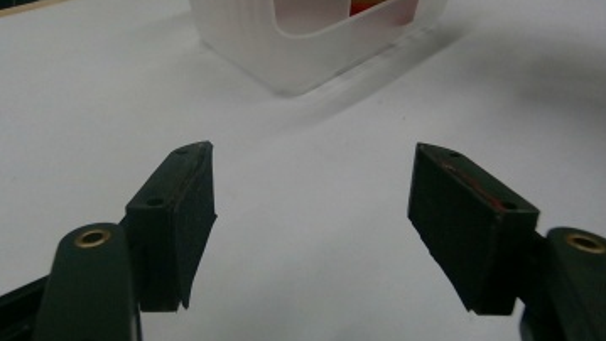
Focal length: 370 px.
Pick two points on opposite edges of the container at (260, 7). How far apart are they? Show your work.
Real size ~ 22.0 cm
Edges: (194, 20), (434, 20)
Size in the image = 434 - 194 = 240 px
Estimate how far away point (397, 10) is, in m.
0.29
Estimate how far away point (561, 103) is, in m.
0.27
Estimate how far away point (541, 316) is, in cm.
6.4
